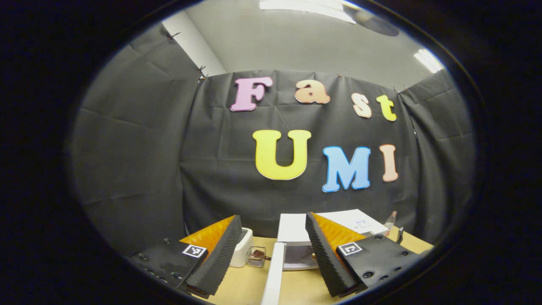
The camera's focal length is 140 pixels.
**What's the distance from my viewpoint to pixel x=265, y=196? Answer in cm. Return JSON.**
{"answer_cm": 75.7}

**How far off is pixel x=267, y=93 from pixel x=267, y=71? Answer in cm. Return JSON.**
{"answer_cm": 27.3}

**Need to know the nearer one: pixel x=267, y=93 or pixel x=318, y=186. Return JSON.**
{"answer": "pixel x=318, y=186"}

**For pixel x=228, y=71 and pixel x=371, y=108, which is farther from the camera? Return JSON.**
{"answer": "pixel x=228, y=71"}

